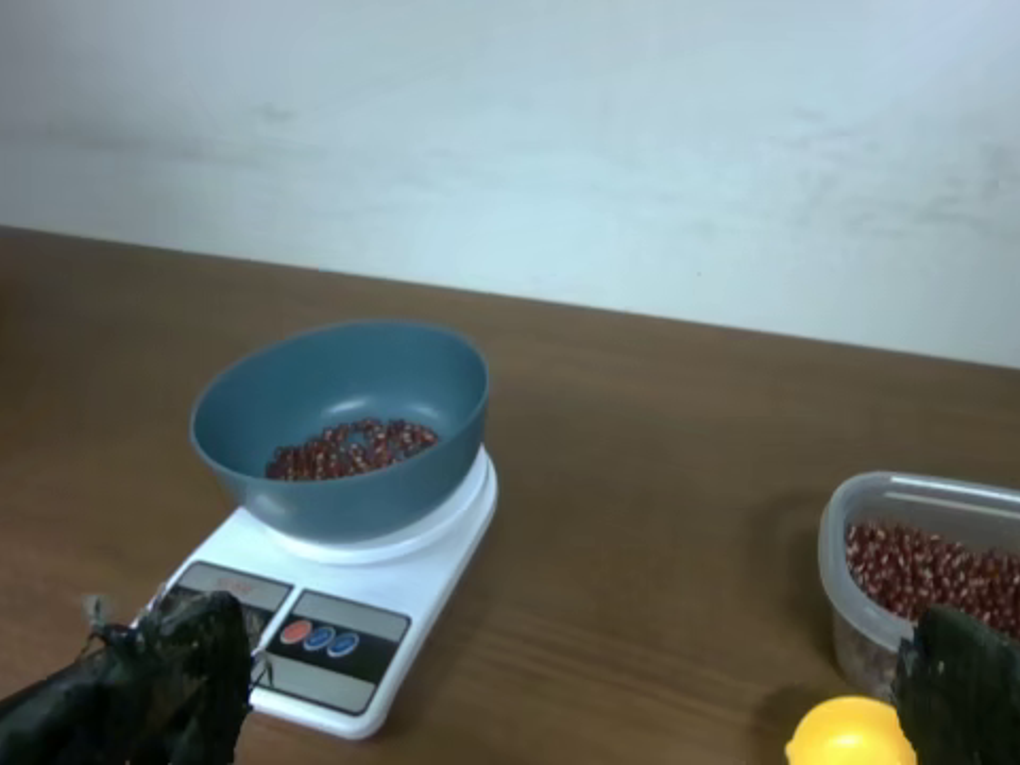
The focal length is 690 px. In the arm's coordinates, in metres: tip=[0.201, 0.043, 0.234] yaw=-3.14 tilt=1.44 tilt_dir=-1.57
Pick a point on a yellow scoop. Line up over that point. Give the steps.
Yellow scoop: pixel (848, 734)
Where the gripper would land: below the image
Offset right in the image ≈ 0.112 m
Offset up in the image ≈ 0.108 m
Image right, in the arm's axes = (cos(yaw), sin(yaw)) = (cos(-3.14), sin(-3.14)) = (-1.000, -0.002)
Image up, in the arm's axes = (-sin(yaw), cos(yaw)) = (0.002, -1.000)
Move = offset right * image right + offset up * image up = 0.112 * (-1.000, -0.002) + 0.108 * (0.002, -1.000) = (-0.112, -0.108) m
Goal = tip + move = (0.201, 0.043) + (-0.112, -0.108) = (0.089, -0.065) m
Distance to move = sqrt((-0.112)^2 + (-0.108)^2) = 0.156 m
Lined up already (within 0.02 m)? 0.156 >= 0.02, so no
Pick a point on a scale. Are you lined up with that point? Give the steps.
Scale: pixel (343, 604)
Where the gripper would land: below the image
Offset right in the image ≈ -0.133 m
Offset up in the image ≈ 0.188 m
Image right, in the arm's axes = (cos(yaw), sin(yaw)) = (cos(-3.14), sin(-3.14)) = (-1.000, -0.002)
Image up, in the arm's axes = (-sin(yaw), cos(yaw)) = (0.002, -1.000)
Move = offset right * image right + offset up * image up = -0.133 * (-1.000, -0.002) + 0.188 * (0.002, -1.000) = (0.133, -0.188) m
Goal = tip + move = (0.201, 0.043) + (0.133, -0.188) = (0.334, -0.145) m
Distance to move = sqrt(0.133^2 + (-0.188)^2) = 0.230 m
Lined up (within 0.02 m)? 0.230 >= 0.02, so no
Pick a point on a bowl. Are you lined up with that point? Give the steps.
Bowl: pixel (385, 370)
Where the gripper would land: below the image
Offset right in the image ≈ -0.140 m
Offset up in the image ≈ 0.345 m
Image right, in the arm's axes = (cos(yaw), sin(yaw)) = (cos(-3.14), sin(-3.14)) = (-1.000, -0.002)
Image up, in the arm's axes = (-sin(yaw), cos(yaw)) = (0.002, -1.000)
Move = offset right * image right + offset up * image up = -0.140 * (-1.000, -0.002) + 0.345 * (0.002, -1.000) = (0.141, -0.345) m
Goal = tip + move = (0.201, 0.043) + (0.141, -0.345) = (0.342, -0.302) m
Distance to move = sqrt(0.141^2 + (-0.345)^2) = 0.373 m
Lined up (within 0.02 m)? 0.373 >= 0.02, so no
